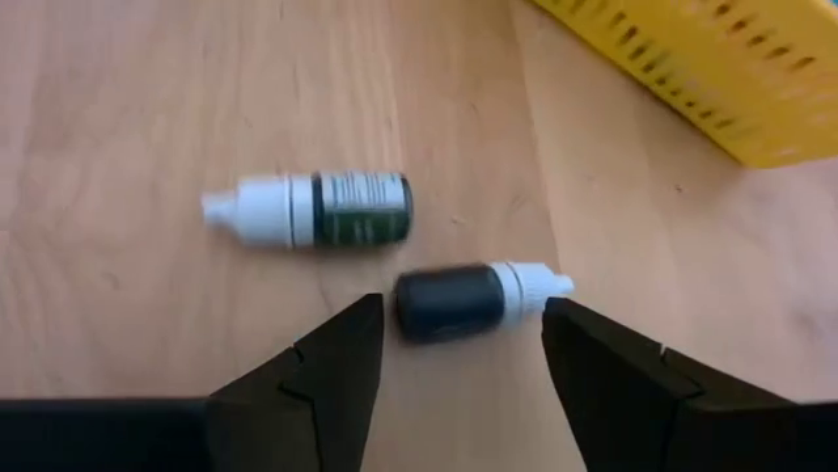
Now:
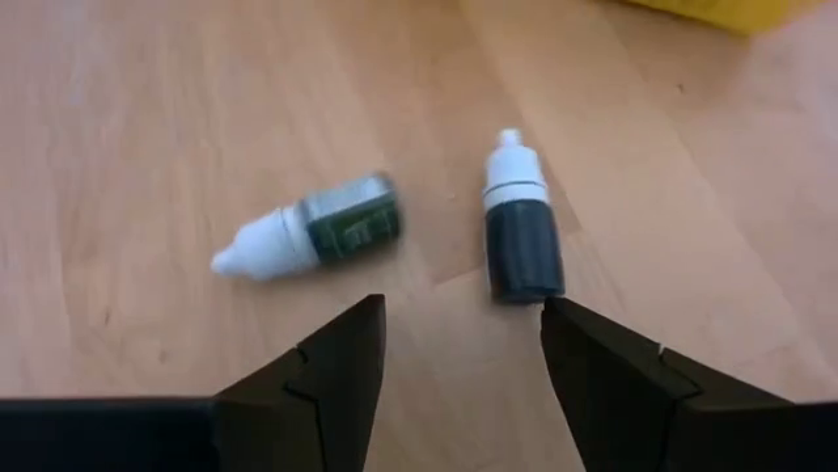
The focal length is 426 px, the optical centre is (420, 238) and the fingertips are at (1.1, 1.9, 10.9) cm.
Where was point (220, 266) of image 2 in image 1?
[213, 216]
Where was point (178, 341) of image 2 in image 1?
[135, 271]
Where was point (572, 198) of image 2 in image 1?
[562, 256]
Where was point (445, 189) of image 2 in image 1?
[453, 210]
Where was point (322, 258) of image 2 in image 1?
[316, 241]
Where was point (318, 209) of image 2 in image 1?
[332, 192]
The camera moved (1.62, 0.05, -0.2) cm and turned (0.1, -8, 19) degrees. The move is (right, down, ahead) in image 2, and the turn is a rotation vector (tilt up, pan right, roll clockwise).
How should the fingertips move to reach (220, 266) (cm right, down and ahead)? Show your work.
Match in image 1: (213, 216)
Lens distortion: small
Corrected for the turn = (213, 216) rotated by (-0.1, 8, -19) degrees = (285, 273)
Shift in x = 285 − 220 = 65 px
Pixels from centre = 285 − 420 = -135 px
Depth = (focal length × move right − pixels from centre × move ahead) / shift = (426 × 1.62 − (-135) × (-0.2)) / 65 = (690.12 − 27) / 65 = 663.12 / 65 = 10.2 cm
Right of the camera = (x − centre x) × depth / focal length = (220 − 420) × 10.2 / 426 = -4.8 cm
Down from the camera = (y − centre y) × depth / focal length = (266 − 238) × 10.2 / 426 = 0.7 cm
Offset = (right, down, depth) − fingertips = (-4.8, 0.7, 10.2) − (1.1, 1.9, 10.9) = (-5.9, -1.2, -0.7) cm
Between the fingers? no
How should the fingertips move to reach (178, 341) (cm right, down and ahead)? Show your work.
Match in image 1: (135, 271)
Lens distortion: small
Corrected for the turn = (135, 271) rotated by (-0.1, 8, -19) degrees = (237, 344)
Shift in x = 237 − 178 = 59 px
Pixels from centre = 237 − 420 = -183 px
Depth = (focal length × move right − pixels from centre × move ahead) / shift = (426 × 1.62 − (-183) × (-0.2)) / 59 = (690.12 − 36.6) / 59 = 653.52 / 59 = 11.1 cm
Right of the camera = (x − centre x) × depth / focal length = (178 − 420) × 11.1 / 426 = -6.3 cm
Down from the camera = (y − centre y) × depth / focal length = (341 − 238) × 11.1 / 426 = 2.7 cm
Offset = (right, down, depth) − fingertips = (-6.3, 2.7, 11.1) − (1.1, 1.9, 10.9) = (-7.4, 0.8, 0.2) cm
Between the fingers? no
